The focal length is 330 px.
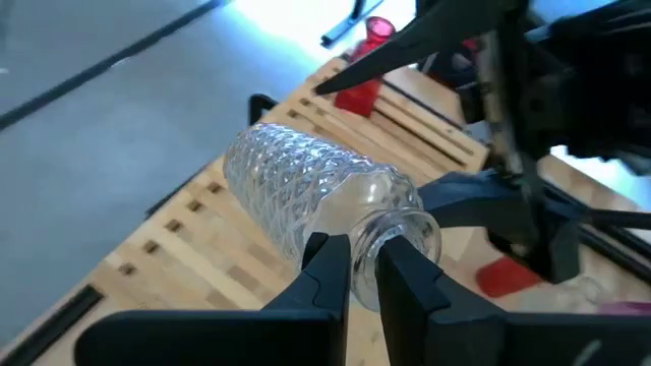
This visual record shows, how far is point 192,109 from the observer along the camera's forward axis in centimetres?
166.4

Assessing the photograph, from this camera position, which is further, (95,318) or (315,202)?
(95,318)

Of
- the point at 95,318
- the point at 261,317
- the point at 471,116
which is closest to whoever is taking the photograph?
the point at 261,317

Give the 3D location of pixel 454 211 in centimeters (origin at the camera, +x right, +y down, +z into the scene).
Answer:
(6.2, 1.3, 16.2)

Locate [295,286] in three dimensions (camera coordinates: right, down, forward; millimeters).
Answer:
(-7, 20, 67)

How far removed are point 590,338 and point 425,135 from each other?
41.8cm

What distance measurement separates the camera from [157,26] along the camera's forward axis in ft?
6.25

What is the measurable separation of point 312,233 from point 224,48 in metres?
2.09

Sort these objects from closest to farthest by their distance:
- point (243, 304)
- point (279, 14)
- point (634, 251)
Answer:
point (243, 304), point (634, 251), point (279, 14)

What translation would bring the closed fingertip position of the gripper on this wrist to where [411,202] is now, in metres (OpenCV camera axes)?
(0.019, -0.013, 0.005)

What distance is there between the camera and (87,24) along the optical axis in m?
1.80

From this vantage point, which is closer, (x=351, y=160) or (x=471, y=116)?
(x=351, y=160)

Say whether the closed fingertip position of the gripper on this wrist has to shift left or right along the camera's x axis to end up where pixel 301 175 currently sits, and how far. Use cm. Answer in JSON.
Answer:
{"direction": "left", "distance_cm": 2.1}

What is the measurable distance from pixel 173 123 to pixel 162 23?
2.504 feet

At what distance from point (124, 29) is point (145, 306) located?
82.86 inches

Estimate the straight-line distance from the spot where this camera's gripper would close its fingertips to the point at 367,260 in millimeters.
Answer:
12

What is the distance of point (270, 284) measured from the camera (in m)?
0.30

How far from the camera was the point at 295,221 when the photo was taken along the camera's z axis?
0.13 m

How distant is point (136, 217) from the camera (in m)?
1.34

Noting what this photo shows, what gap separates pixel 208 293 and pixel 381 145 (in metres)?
0.26

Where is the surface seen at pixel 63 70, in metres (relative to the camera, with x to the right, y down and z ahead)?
(-1.323, -0.579, 1.626)

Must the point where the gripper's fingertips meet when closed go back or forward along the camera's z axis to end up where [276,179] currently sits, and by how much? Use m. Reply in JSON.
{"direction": "forward", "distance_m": 0.042}

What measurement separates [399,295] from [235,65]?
2.01m

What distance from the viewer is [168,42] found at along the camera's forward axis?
6.115 feet

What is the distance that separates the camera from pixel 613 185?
2.226ft

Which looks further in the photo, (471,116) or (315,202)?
(471,116)

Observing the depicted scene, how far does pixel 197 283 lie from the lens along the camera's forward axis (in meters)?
0.29
